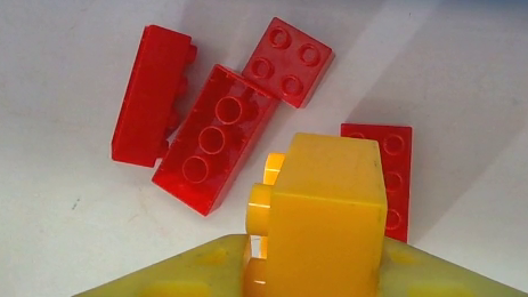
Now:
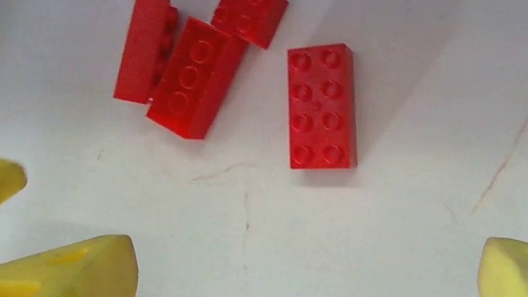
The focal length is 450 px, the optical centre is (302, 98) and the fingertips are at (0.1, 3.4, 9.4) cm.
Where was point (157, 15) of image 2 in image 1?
[174, 57]
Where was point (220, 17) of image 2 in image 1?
[258, 72]
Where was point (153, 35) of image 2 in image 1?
[167, 82]
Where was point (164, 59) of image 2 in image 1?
[175, 109]
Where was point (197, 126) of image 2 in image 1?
[217, 196]
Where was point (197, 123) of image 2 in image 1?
[217, 194]
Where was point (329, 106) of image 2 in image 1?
[387, 197]
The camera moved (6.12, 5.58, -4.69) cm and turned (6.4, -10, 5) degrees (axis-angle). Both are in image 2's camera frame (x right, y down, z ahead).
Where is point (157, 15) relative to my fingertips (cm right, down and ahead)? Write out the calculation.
Match in image 1: (174, 57)
Lens distortion: small
Without the rotation = (174, 57) rotated by (-6.4, 10, -5) degrees = (255, 116)
Shift in y = 116 − 15 = 101 px
Pixels from centre = 116 − 98 = 18 px
Depth = (focal length × move down − pixels from centre × move ahead) / shift = (450 × 5.58 − 18 × (-4.69)) / 101 = (2511 − (-84.42)) / 101 = 2595.42 / 101 = 25.7 cm
Right of the camera = (x − centre x) × depth / focal length = (157 − 302) × 25.7 / 450 = -8.3 cm
Down from the camera = (y − centre y) × depth / focal length = (15 − 98) × 25.7 / 450 = -4.7 cm
Offset = (right, down, depth) − fingertips = (-8.3, -4.7, 25.7) − (0.1, 3.4, 9.4) = (-8.4, -8.1, 16.3) cm
Between the fingers? no
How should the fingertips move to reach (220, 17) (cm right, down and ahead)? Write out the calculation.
Match in image 1: (258, 72)
Lens distortion: small
Without the rotation = (258, 72) rotated by (-6.4, 10, -5) degrees = (337, 123)
Shift in x = 337 − 220 = 117 px
Pixels from centre = 337 − 302 = 35 px
Depth = (focal length × move right − pixels from centre × move ahead) / shift = (450 × 6.12 − 35 × (-4.69)) / 117 = (2754 − (-164.15)) / 117 = 2918.15 / 117 = 24.9 cm
Right of the camera = (x − centre x) × depth / focal length = (220 − 302) × 24.9 / 450 = -4.5 cm
Down from the camera = (y − centre y) × depth / focal length = (17 − 98) × 24.9 / 450 = -4.5 cm
Offset = (right, down, depth) − fingertips = (-4.5, -4.5, 24.9) − (0.1, 3.4, 9.4) = (-4.6, -7.9, 15.5) cm
Between the fingers? no
